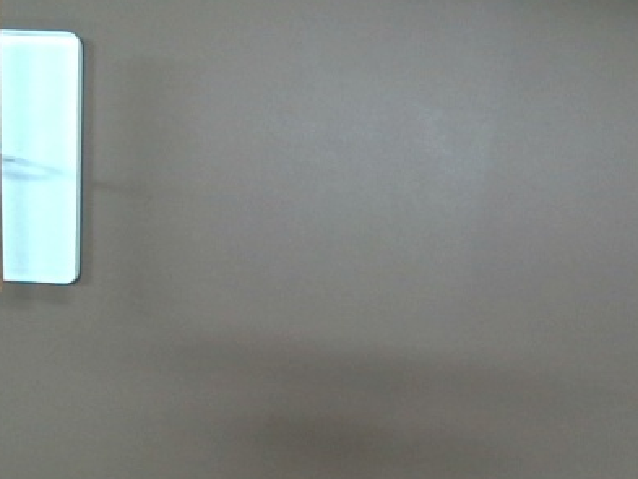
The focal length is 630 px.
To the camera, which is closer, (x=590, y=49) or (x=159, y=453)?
(x=590, y=49)

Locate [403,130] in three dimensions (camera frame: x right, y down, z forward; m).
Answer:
(0.080, -0.101, 0.590)

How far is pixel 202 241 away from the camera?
0.615 meters

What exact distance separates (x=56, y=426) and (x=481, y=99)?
0.522m

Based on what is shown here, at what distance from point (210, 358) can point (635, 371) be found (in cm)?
40.9

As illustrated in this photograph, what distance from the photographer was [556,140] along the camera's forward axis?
57.4 cm

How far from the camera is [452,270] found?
23.17 inches

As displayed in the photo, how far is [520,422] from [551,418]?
0.098ft

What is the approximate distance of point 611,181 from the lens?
0.569m

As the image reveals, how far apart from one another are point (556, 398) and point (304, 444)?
24.7cm

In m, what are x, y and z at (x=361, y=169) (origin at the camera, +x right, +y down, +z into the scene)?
(0.041, -0.065, 0.596)

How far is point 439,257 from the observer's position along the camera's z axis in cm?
59.0

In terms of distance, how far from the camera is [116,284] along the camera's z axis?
0.626 meters

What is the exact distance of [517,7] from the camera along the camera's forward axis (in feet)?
1.887

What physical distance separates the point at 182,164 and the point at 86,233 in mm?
115

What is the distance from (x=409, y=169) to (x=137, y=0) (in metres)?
0.301

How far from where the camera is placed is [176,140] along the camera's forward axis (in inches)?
24.22

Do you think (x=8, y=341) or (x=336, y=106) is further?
(x=8, y=341)

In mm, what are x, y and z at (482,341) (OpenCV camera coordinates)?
(157, 98, 587)

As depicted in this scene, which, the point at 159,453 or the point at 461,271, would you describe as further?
the point at 159,453

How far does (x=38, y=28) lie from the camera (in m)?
0.627
